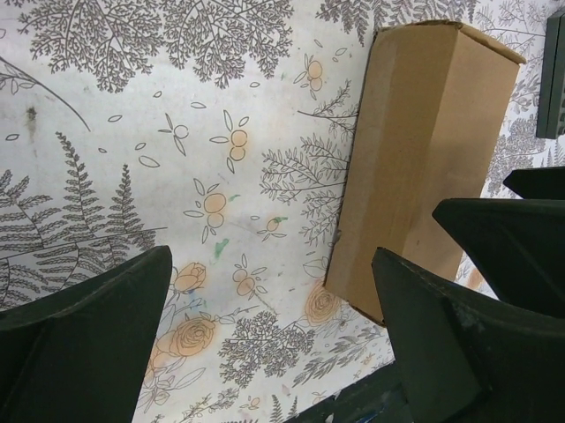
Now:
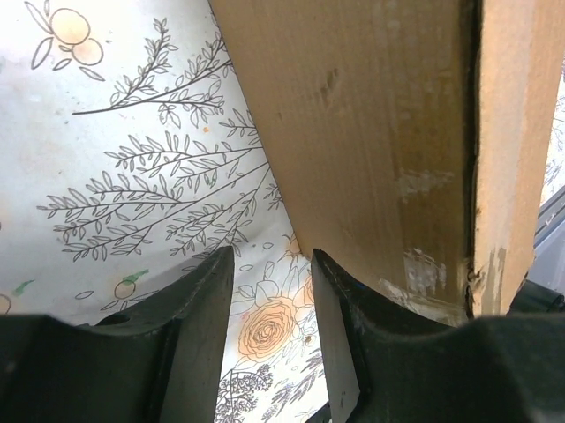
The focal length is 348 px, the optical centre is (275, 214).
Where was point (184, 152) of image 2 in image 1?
[331, 153]
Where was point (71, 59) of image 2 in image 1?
[308, 84]
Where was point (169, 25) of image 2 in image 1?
[350, 84]
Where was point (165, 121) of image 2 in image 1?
[330, 132]
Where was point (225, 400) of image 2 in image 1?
[282, 346]
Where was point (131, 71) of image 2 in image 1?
[328, 100]
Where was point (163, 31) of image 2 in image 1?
[347, 86]
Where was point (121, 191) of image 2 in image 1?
[297, 162]
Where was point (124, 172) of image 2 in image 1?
[303, 152]
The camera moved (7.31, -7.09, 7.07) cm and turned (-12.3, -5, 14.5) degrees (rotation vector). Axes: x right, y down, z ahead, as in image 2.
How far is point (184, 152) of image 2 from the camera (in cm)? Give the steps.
Same point in image 1: (331, 153)
Lens distortion: small
Without the rotation = (331, 153) rotated by (12.3, 5, -14.5) degrees = (339, 53)
Disparity in x = 339 - 184 = 155 px
Pixels from centre = 339 - 275 = 64 px
Depth = (focal length · move right - pixels from centre · move ahead) / disparity = (348 · 7.31 - 64 · 7.07) / 155 = (2543.88 - 452.48) / 155 = 2091.4 / 155 = 13.5 cm
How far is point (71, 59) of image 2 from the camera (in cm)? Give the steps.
Same point in image 1: (308, 84)
Lens distortion: small
Without the rotation = (308, 84) rotated by (12.3, 5, -14.5) degrees = (296, -20)
Disparity in x = 296 - 71 = 225 px
Pixels from centre = 296 - 275 = 21 px
Depth = (focal length · move right - pixels from centre · move ahead) / disparity = (348 · 7.31 - 21 · 7.07) / 225 = (2543.88 - 148.47) / 225 = 2395.41 / 225 = 10.6 cm
